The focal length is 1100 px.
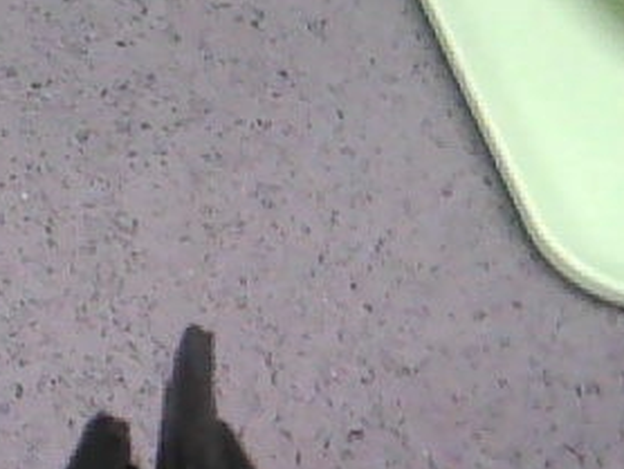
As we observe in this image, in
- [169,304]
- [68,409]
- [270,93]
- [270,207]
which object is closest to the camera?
[68,409]

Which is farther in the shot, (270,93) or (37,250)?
(270,93)

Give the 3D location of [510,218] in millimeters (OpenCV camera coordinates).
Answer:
(57, -5, 332)

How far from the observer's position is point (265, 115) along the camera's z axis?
34.3 cm

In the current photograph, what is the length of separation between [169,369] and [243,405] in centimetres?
2.2

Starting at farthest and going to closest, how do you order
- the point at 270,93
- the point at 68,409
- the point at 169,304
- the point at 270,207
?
the point at 270,93, the point at 270,207, the point at 169,304, the point at 68,409

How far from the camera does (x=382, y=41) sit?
0.36 meters

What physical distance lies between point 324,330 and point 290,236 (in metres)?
0.03

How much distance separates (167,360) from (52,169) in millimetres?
72

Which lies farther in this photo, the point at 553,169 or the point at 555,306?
the point at 553,169

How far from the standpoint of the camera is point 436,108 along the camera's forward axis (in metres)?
0.35

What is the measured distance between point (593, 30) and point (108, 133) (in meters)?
0.16

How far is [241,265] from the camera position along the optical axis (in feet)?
1.03

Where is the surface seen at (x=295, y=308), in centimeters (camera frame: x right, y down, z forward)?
(-0.5, 2.1, 30.9)

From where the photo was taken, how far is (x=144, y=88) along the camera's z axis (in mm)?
344

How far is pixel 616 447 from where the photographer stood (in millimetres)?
297

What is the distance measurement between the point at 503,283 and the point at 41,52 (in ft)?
0.53

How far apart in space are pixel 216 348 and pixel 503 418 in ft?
0.26

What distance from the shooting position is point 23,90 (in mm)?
339

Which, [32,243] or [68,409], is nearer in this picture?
[68,409]

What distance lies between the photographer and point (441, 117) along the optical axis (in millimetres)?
350

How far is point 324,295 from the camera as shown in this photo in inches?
12.30

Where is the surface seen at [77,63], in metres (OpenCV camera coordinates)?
(-0.075, -0.055, 0.347)
